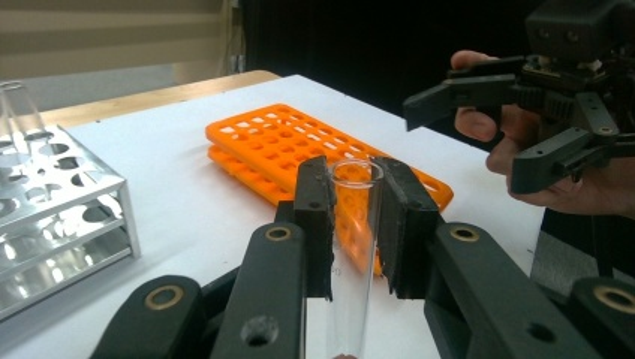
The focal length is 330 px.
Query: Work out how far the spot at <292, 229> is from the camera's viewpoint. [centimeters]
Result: 7.6 centimetres
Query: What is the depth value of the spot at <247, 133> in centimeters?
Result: 34.9 centimetres
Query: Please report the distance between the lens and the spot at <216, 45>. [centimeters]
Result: 179.2 centimetres
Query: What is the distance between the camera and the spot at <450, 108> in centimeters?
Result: 25.0 centimetres
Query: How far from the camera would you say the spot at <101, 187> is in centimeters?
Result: 20.6 centimetres
